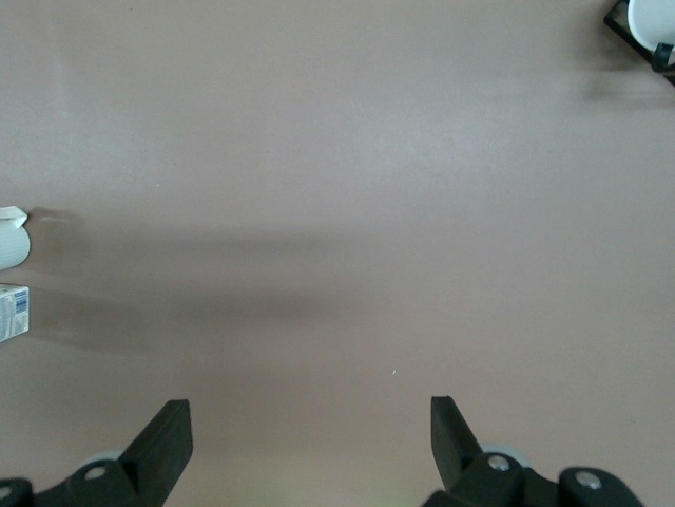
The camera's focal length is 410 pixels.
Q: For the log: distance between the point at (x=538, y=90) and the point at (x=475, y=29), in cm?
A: About 11.7 cm apart.
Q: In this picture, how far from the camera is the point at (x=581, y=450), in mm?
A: Around 628 mm.
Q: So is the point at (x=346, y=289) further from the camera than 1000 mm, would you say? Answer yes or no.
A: No.
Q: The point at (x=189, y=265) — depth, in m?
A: I'd say 0.607 m.
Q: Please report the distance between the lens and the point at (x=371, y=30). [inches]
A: About 21.1 in.
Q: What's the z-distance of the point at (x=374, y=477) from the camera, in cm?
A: Somewhere near 65.4 cm.
